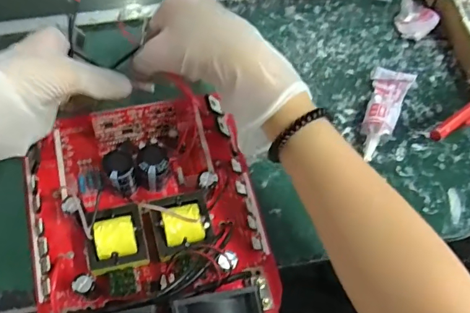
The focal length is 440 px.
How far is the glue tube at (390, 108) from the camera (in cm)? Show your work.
Opposite edges: (389, 69), (368, 161)
Actual size ~ 8.5 cm
Size in pixels = sqrt((389 - 368)**2 + (161 - 69)**2) = 94 px
Distance = focal length * actual size / size in pixels = 440 * 8.5 / 94 = 39.8 cm
